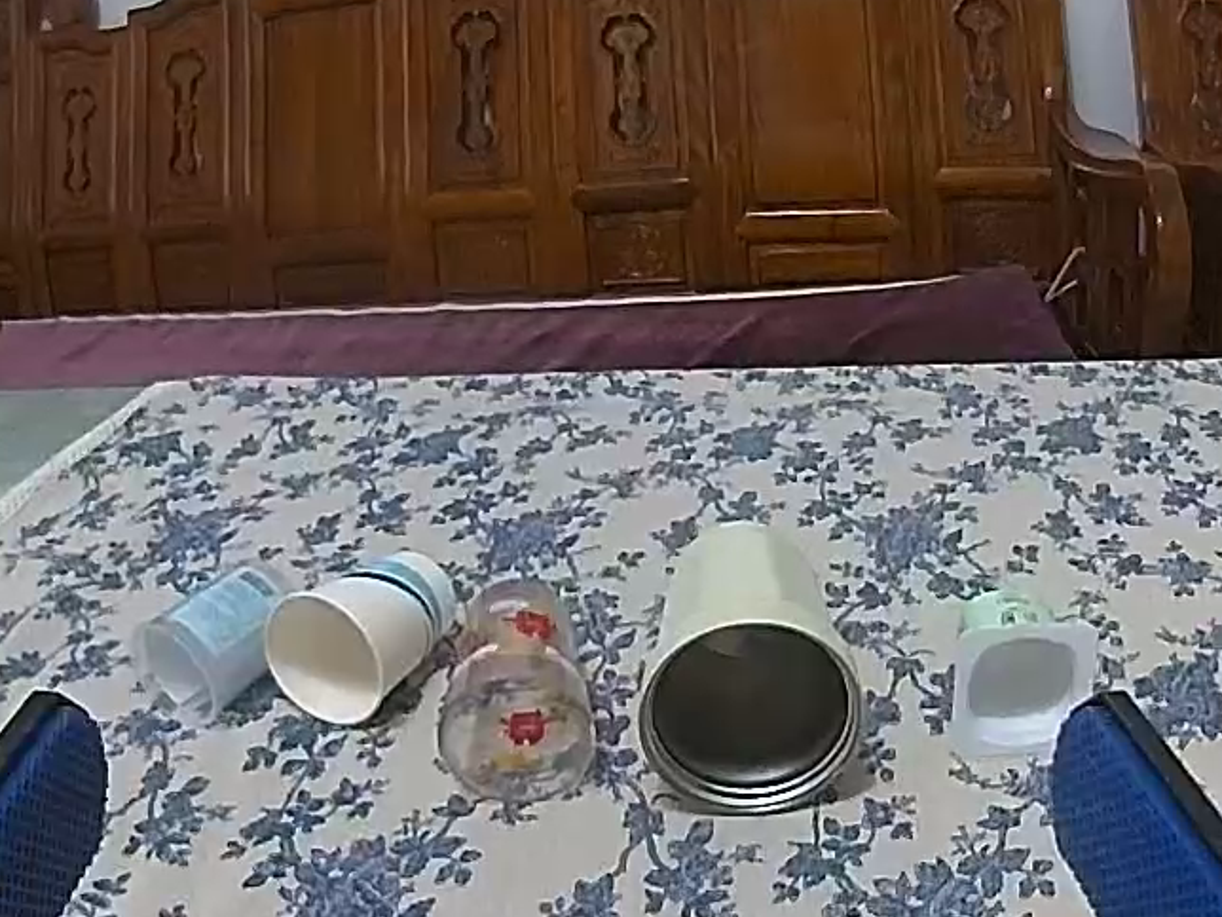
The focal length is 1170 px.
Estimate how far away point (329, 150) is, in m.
1.705
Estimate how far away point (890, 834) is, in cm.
43.9
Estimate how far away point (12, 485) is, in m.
0.877
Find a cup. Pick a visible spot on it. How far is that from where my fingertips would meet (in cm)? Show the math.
Where the fingertips would meet: pixel (587, 704), depth ≈ 12.9 cm
Cup: pixel (348, 640), depth ≈ 53.7 cm
Ahead = object depth − fingertip depth = 53.7 − 12.9 = 40.8 cm
Right of the fingertips ≈ -11.0 cm
Down from the fingertips ≈ 8.6 cm
Straight-line distance = √(ahead² + right² + down²) = √(40.8² + (-11.0)² + 8.6²) = 43.1 cm
